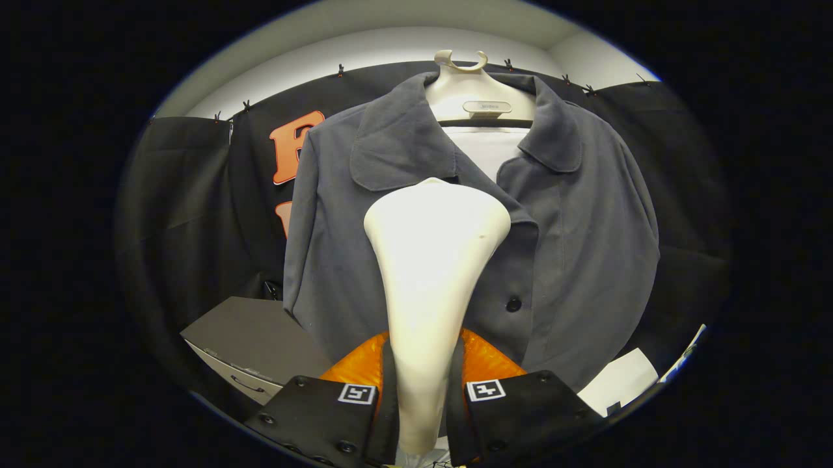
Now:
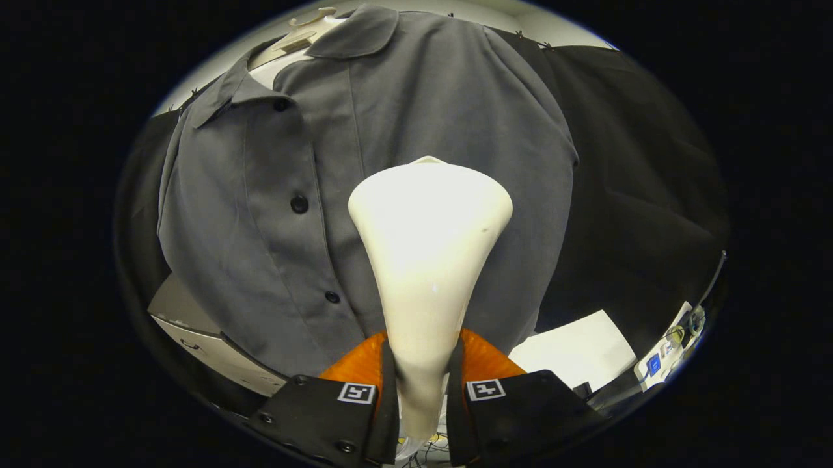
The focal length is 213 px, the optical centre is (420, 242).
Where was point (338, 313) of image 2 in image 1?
hidden
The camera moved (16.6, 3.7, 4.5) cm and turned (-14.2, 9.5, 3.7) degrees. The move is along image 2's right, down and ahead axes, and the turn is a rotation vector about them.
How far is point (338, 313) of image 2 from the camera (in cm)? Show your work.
Same point in image 1: hidden, so can't triangulate
Depth ≈ 19.5 cm
